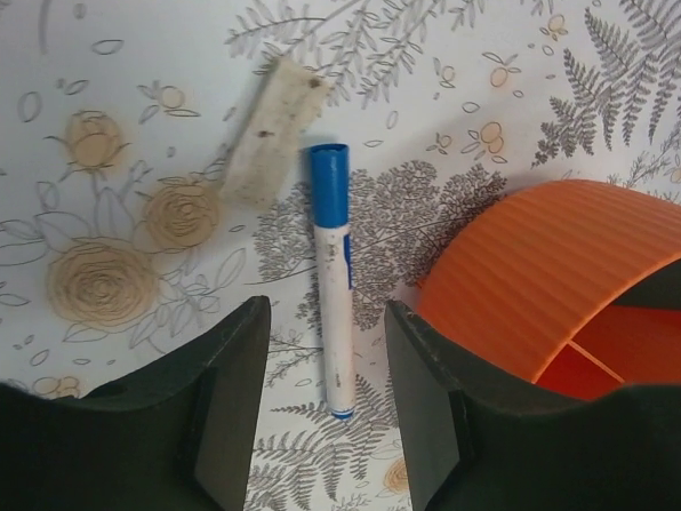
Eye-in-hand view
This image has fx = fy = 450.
The vector from the pen at column 337, row 296 to the tan block at column 273, row 142 has a length of eight centimetres.
Between the tan block at column 273, row 142 and the pen at column 337, row 296, the one that lies farther from the camera is the pen.
In this image, the depth of the spot at column 0, row 327 is roughly sixteen centimetres.
From the lens, the spot at column 619, row 133 is about twenty-four centimetres away.
distance from the spot at column 582, row 130 to the spot at column 257, row 262 is roughly eighteen centimetres
